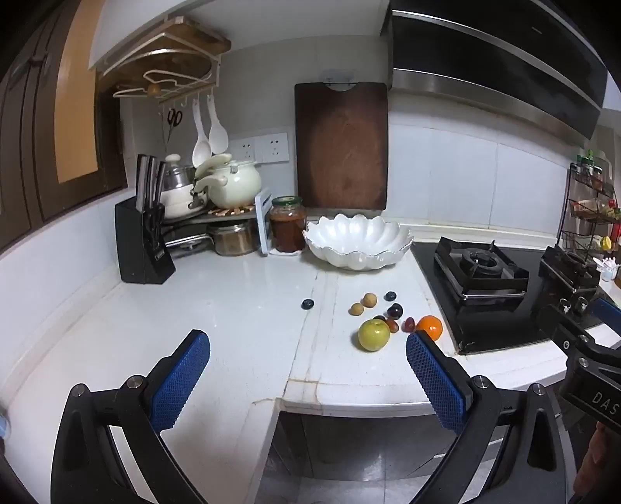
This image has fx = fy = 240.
the green apple located at [373, 333] grip opening (centimeters)	4.8
the scalloped white ceramic bowl located at [359, 244] distance to camera (centimeters)	67.3
the knife block located at [143, 263] vs the green apple located at [373, 333] closest	green apple
